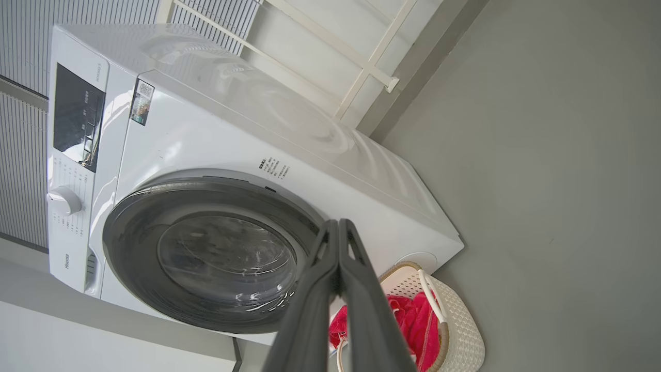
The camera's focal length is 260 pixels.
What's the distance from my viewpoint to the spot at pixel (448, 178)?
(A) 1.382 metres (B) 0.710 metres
(B)
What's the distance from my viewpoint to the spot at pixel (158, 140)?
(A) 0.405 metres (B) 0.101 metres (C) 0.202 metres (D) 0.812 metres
(A)
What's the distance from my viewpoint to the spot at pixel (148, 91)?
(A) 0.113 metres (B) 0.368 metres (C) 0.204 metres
(B)
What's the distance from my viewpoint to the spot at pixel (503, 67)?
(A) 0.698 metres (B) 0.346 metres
(A)
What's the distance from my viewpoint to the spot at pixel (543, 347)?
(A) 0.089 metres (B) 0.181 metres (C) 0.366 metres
(C)
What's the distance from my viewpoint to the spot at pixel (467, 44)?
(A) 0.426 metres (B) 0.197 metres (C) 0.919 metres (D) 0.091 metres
(C)
